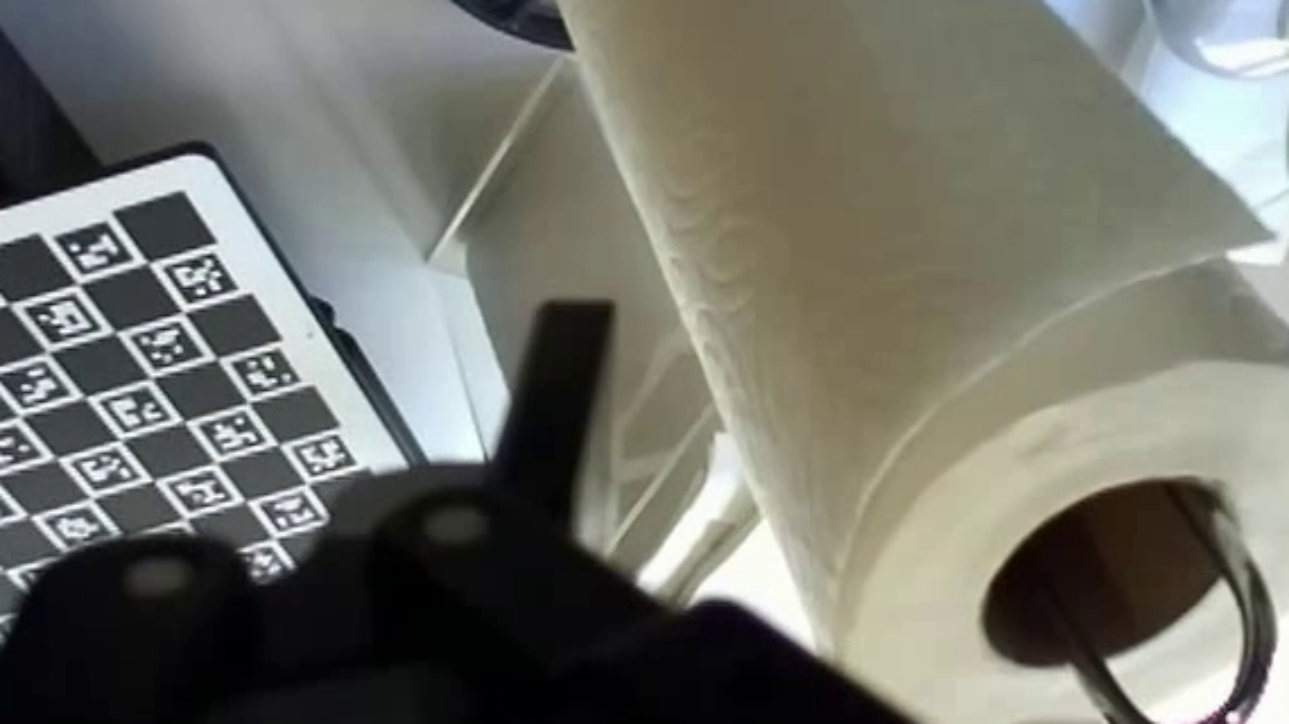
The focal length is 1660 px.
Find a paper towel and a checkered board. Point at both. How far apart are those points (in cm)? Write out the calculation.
Paper towel: pixel (991, 345), depth ≈ 22.7 cm
Checkered board: pixel (46, 378), depth ≈ 46.0 cm
Offset across the image ≈ 23.0 cm
Depth offset = 46.0 − 22.7 = 23.3 cm
Total distance = √(offset across the image² + depth offset²) = √(23.0² + 23.3²) = 32.7 cm
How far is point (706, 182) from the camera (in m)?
0.294
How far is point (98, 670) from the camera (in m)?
0.098
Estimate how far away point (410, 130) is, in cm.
54.9
